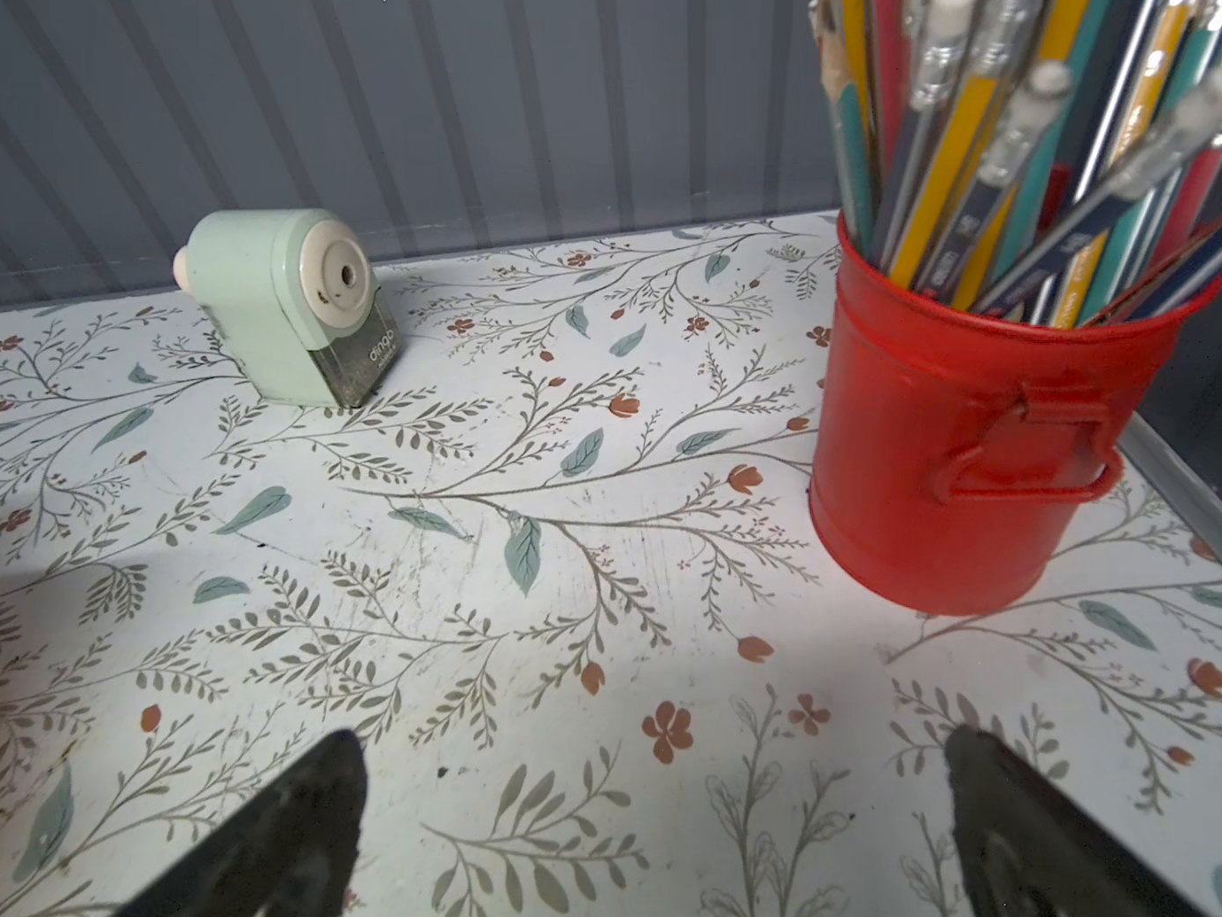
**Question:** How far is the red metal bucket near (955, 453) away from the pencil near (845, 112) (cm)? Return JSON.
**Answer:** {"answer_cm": 8.9}

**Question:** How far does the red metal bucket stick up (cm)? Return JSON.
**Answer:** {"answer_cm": 11.1}

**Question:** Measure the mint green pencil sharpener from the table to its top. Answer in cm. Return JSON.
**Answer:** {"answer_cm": 8.7}

